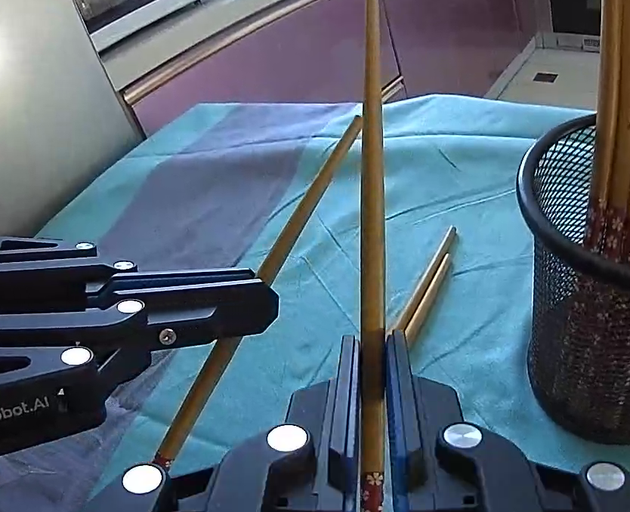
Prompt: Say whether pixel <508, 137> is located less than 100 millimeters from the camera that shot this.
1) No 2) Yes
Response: 1

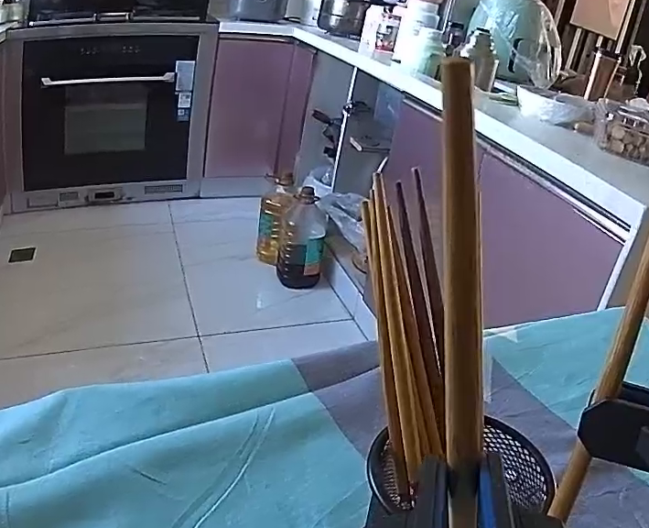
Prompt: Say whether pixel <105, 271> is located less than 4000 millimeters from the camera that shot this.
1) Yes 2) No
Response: 1

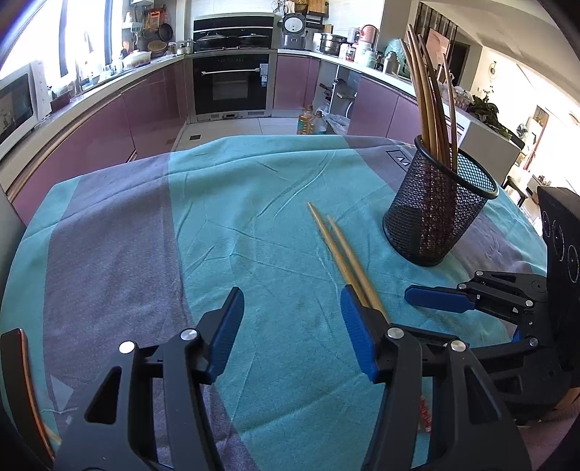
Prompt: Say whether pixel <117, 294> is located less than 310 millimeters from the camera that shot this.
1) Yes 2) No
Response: 1

